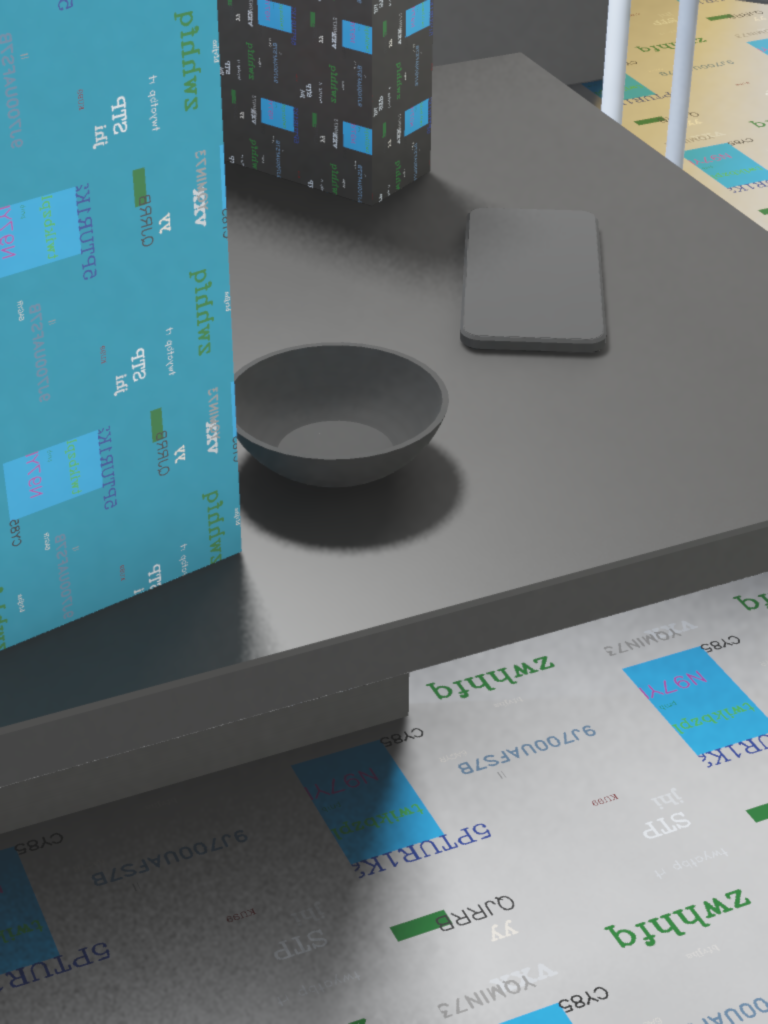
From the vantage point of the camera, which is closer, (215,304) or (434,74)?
(215,304)

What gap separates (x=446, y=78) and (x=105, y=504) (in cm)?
61.6

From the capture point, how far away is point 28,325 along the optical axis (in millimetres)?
732

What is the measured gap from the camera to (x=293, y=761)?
187.3 centimetres

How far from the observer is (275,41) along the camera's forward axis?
3.718 ft

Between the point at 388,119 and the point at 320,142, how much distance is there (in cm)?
4.5

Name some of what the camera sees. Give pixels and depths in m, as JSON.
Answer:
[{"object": "bowl", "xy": [337, 411], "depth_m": 0.943}]

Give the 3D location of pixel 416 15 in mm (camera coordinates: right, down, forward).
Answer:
(19, -286, 1120)

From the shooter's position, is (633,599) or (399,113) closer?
(633,599)

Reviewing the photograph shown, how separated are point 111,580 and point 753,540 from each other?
0.289 metres

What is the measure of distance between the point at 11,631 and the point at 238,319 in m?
0.292

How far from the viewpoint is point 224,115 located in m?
1.184

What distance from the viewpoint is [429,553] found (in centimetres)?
85.7

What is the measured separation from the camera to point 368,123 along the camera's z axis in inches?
44.13

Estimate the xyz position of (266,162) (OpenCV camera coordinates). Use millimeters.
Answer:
(-71, -212, 1182)

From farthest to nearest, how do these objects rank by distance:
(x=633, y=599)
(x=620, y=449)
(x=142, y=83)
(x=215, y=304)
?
(x=620, y=449) → (x=633, y=599) → (x=215, y=304) → (x=142, y=83)

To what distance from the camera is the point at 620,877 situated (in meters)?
1.746

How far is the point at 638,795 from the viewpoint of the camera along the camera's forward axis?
72.27 inches
